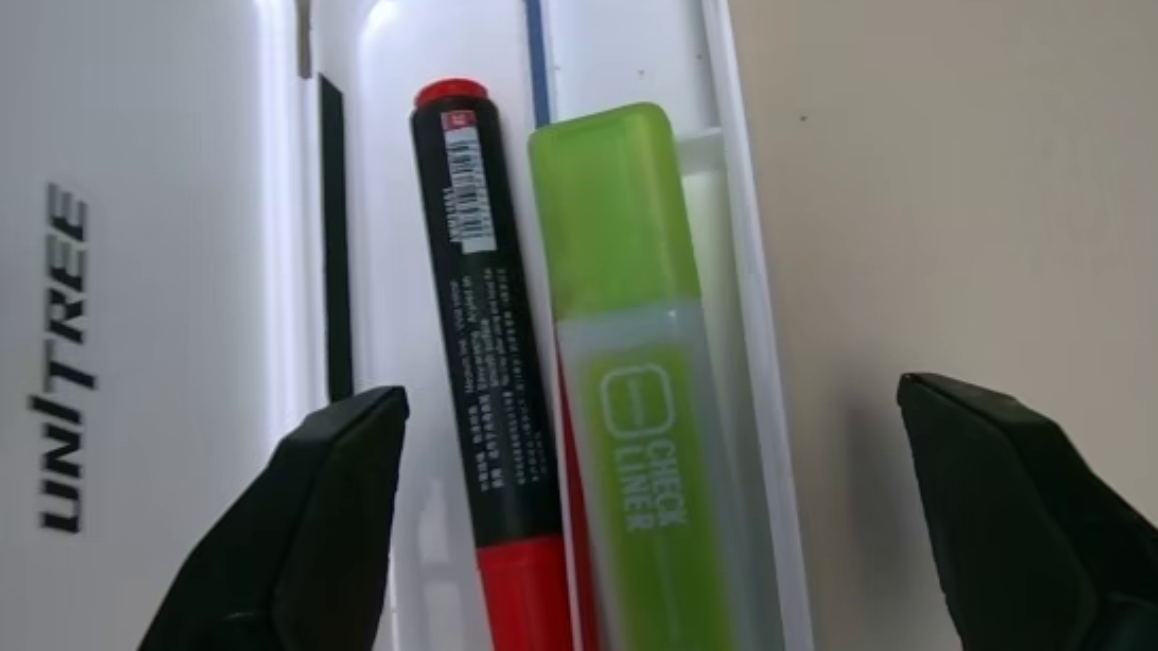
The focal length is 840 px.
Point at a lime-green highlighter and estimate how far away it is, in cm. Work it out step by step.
Location: (664, 518)
Edge pixels: (575, 434), (718, 413)
Size in pixels = √((718 - 575)² + (434 - 413)²) = 145 px
True size ≈ 2.5 cm
Depth = focal length · true size / size in pixels = 840 · 2.5 / 145 = 14.5 cm
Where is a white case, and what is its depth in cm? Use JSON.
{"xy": [104, 30], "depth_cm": 14.1}
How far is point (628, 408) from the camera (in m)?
0.141
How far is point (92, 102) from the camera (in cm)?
13.8
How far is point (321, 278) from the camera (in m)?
0.172
